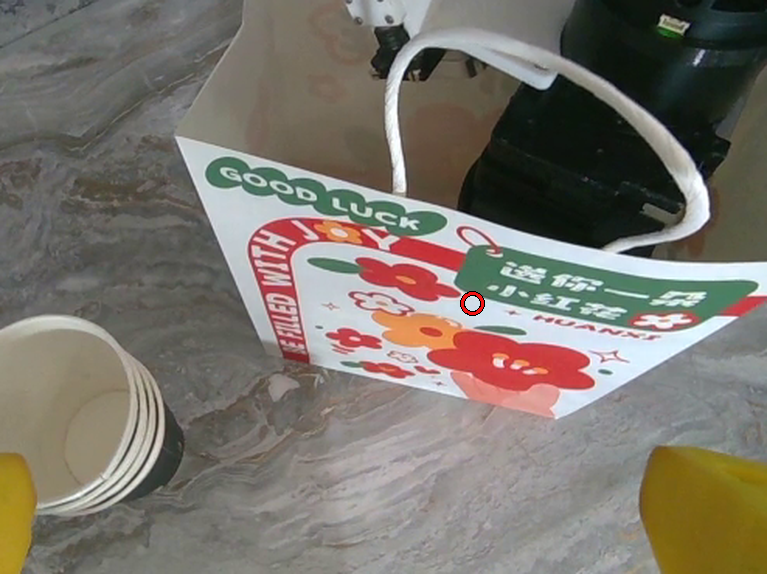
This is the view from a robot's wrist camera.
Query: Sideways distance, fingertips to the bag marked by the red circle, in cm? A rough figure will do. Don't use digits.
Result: Right by six centimetres.
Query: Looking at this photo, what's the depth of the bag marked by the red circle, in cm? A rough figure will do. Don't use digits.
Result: Twenty-six centimetres.
